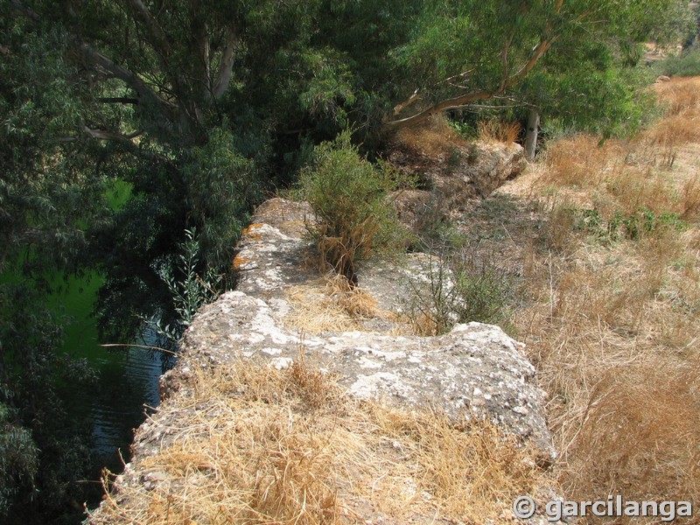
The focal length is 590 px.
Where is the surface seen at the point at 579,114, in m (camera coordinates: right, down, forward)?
(3.20, -2.07, 8.24)

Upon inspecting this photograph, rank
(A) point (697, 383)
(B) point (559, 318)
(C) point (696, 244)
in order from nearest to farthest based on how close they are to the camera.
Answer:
(A) point (697, 383)
(B) point (559, 318)
(C) point (696, 244)

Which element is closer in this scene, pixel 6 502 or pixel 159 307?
pixel 6 502

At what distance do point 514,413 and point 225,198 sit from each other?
17.3 feet

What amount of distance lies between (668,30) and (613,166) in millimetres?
2286

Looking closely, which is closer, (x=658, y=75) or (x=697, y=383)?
(x=697, y=383)

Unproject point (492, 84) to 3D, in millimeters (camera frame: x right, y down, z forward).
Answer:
(2079, -2603, 8648)

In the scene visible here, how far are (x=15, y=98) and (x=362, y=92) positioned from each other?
460 cm

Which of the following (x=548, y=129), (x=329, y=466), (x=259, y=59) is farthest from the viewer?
(x=548, y=129)

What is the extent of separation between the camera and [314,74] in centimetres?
852

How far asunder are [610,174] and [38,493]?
9.51 meters

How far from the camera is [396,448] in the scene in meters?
2.64

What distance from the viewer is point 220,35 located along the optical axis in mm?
9484

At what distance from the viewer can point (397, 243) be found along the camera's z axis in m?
5.48

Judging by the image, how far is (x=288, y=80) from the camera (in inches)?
354

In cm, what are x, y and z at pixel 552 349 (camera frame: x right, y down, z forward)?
(160, 69, 468)

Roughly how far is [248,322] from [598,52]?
681 centimetres

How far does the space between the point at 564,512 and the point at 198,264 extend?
5.84 m

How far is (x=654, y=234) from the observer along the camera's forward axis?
7422 mm

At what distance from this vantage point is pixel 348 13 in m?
9.15

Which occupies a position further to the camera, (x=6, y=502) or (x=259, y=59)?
(x=259, y=59)

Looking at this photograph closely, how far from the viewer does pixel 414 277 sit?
5.13m

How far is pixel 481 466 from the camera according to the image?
2559 millimetres
